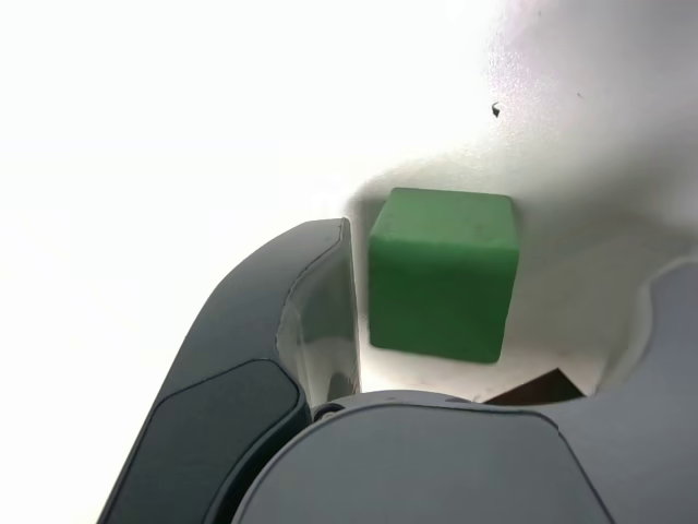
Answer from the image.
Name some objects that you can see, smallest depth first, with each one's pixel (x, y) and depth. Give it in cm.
green cube: [443, 264], 11.2 cm
dark brown object: [553, 386], 17.4 cm

